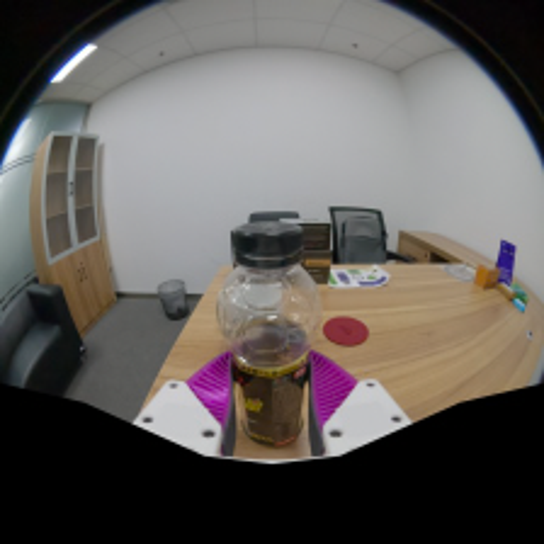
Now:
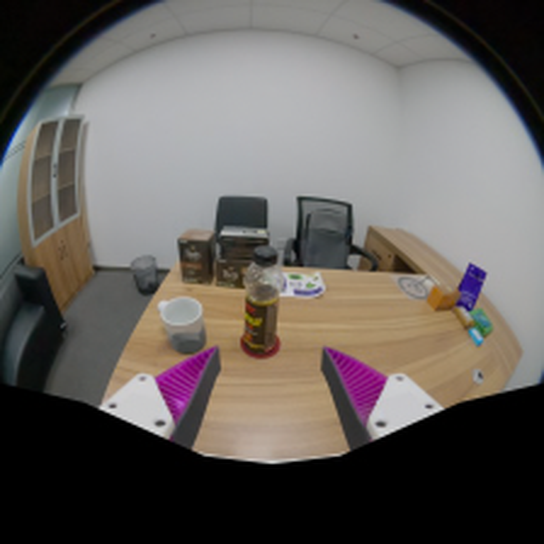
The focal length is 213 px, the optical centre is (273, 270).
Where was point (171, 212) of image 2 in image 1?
[198, 234]
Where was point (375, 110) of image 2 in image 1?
[386, 117]
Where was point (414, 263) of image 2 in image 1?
[451, 256]
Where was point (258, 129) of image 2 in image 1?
[280, 145]
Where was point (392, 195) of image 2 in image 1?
[414, 200]
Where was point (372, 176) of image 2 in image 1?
[394, 182]
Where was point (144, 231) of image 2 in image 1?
[170, 255]
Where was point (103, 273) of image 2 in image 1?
[126, 299]
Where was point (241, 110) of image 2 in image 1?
[261, 127]
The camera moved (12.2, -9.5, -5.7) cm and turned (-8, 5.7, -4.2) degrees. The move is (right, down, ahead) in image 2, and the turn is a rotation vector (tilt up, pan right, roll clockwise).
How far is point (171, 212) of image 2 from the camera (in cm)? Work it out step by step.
In image 1: (198, 234)
Lens distortion: too large to triangulate
Depth ≈ 173.4 cm
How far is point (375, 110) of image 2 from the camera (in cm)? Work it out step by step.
In image 1: (386, 117)
Lens distortion: too large to triangulate
Depth ≈ 135.2 cm
